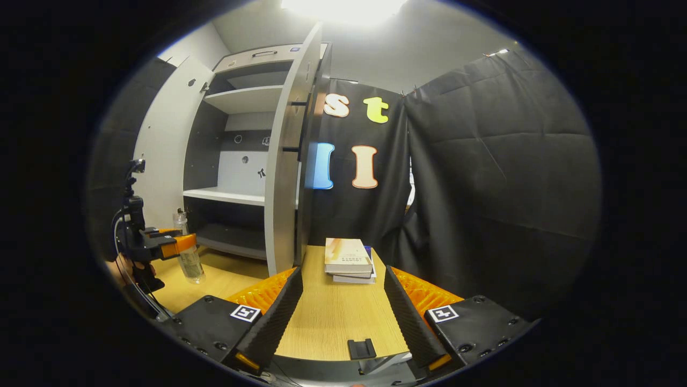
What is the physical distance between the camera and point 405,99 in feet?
3.541

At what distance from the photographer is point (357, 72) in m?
1.144

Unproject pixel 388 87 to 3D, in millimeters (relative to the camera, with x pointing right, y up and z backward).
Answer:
(394, 1101, -1181)

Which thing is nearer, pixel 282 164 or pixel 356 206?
pixel 282 164

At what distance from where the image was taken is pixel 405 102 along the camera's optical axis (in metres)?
1.078

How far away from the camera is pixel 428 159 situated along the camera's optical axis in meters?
0.893

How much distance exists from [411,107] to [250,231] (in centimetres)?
133.8

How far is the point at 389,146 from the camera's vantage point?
108.5 centimetres

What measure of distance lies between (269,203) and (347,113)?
0.997 m

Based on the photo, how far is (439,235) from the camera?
0.760 meters

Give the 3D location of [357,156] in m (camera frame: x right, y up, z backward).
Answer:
(0.086, 0.282, -1.026)

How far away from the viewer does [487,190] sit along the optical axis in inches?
20.15

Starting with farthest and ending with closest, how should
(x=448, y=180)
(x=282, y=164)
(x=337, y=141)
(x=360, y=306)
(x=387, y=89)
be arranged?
(x=387, y=89), (x=337, y=141), (x=448, y=180), (x=360, y=306), (x=282, y=164)

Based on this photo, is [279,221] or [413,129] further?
[413,129]

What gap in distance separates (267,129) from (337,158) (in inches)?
17.75

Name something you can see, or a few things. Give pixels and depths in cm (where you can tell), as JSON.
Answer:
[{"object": "small black clip", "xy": [361, 348]}, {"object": "bottle", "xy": [189, 252]}, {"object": "wooden table", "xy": [333, 316], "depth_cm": 41.8}]

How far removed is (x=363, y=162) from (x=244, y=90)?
81.0cm

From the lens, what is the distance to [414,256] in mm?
928
